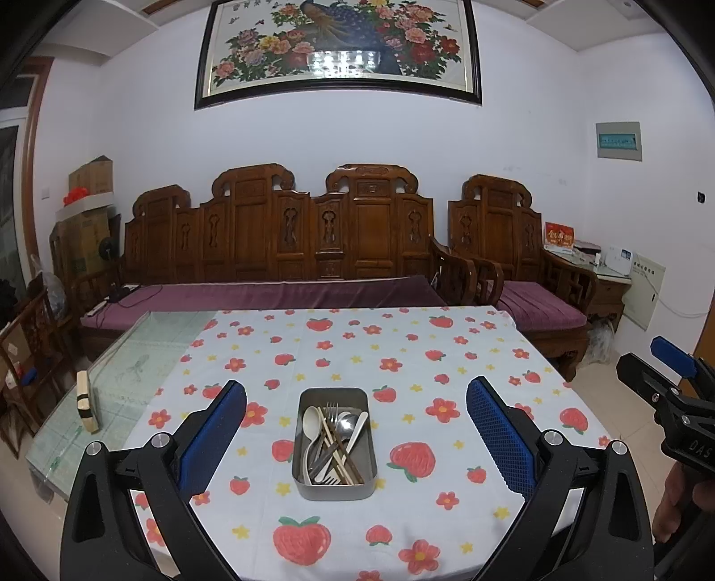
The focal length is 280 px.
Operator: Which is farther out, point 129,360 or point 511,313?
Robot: That would be point 511,313.
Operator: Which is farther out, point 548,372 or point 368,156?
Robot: That would be point 368,156.
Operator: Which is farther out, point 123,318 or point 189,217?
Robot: That would be point 189,217.
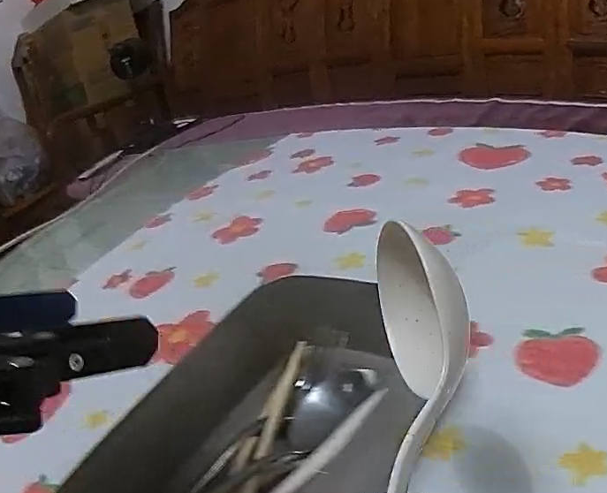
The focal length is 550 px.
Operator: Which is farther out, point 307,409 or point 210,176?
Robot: That would be point 210,176.
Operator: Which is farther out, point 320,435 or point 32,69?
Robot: That would be point 32,69.
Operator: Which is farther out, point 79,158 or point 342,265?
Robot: That would be point 79,158.
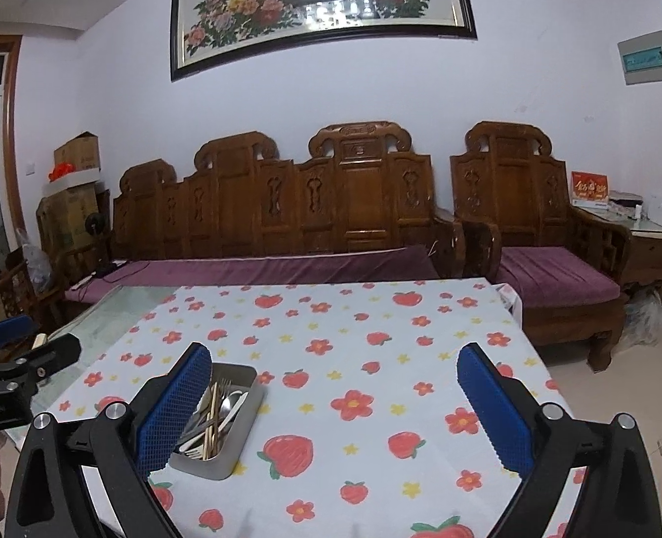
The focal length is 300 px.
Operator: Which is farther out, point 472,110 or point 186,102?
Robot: That would be point 186,102.
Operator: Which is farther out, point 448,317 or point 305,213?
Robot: That would be point 305,213.
